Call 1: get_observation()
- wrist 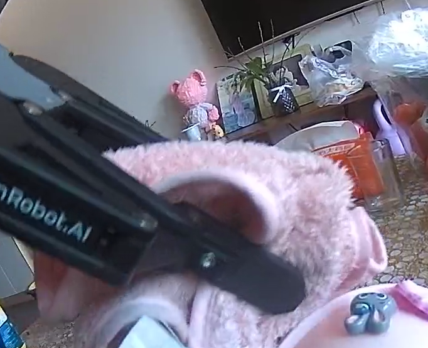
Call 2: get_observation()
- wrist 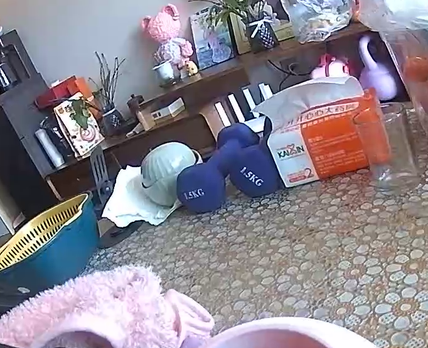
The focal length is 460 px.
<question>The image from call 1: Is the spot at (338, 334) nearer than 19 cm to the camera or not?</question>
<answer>Yes</answer>
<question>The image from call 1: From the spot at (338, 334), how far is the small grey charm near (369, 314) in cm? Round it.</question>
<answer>Around 1 cm.</answer>
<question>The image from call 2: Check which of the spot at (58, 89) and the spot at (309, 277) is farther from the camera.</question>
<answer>The spot at (58, 89) is further away.</answer>
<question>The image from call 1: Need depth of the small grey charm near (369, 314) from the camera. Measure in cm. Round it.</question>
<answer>Maybe 13 cm.</answer>
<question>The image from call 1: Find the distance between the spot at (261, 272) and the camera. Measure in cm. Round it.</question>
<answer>13 cm, roughly.</answer>
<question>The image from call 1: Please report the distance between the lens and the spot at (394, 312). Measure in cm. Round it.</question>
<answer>I'd estimate 14 cm.</answer>
